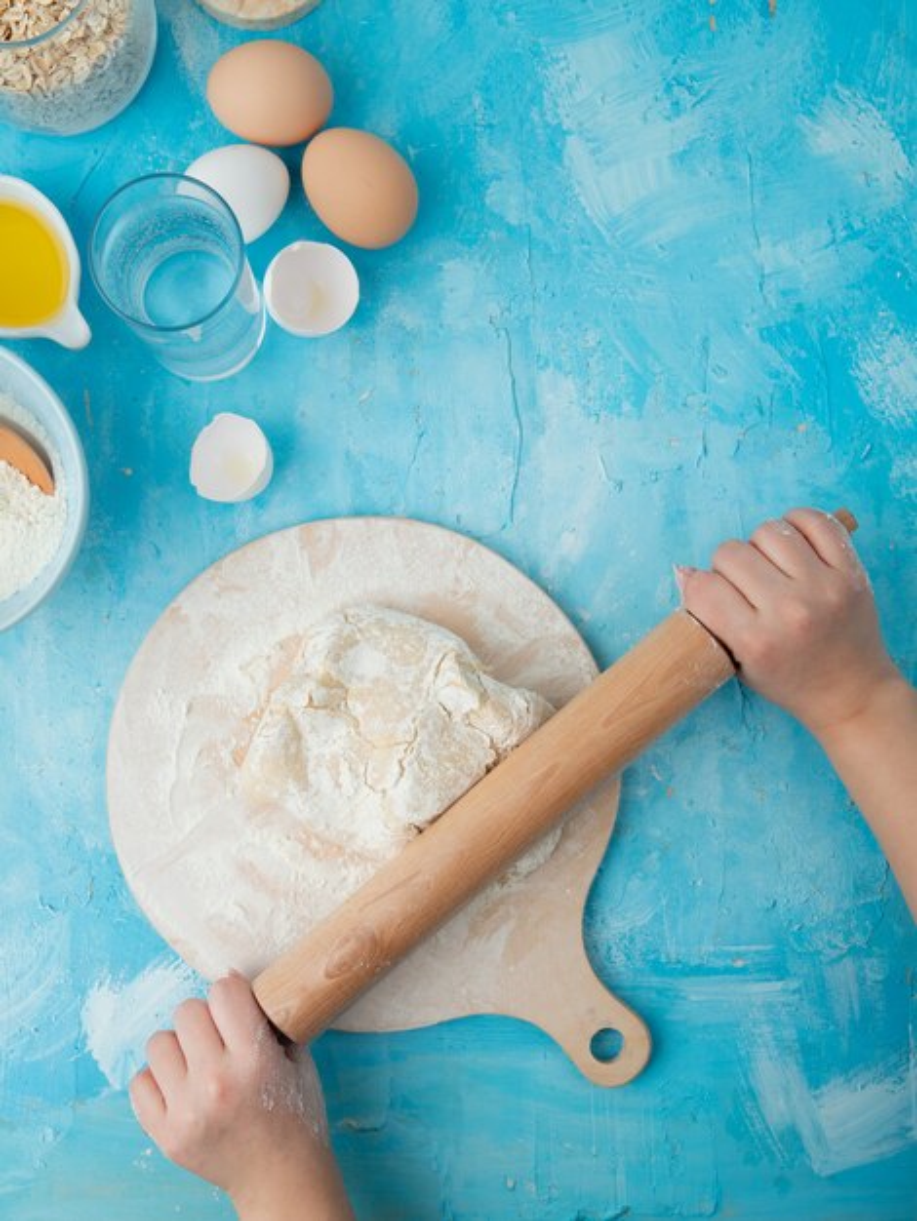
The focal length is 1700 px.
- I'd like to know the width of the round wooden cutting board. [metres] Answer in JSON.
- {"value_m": 0.233}
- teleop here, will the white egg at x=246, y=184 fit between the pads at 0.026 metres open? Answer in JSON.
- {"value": false}
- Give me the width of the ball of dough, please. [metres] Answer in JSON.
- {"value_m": 0.134}
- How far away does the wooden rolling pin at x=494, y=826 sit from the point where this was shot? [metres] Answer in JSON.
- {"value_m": 0.712}
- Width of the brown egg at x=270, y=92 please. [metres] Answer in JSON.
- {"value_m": 0.047}
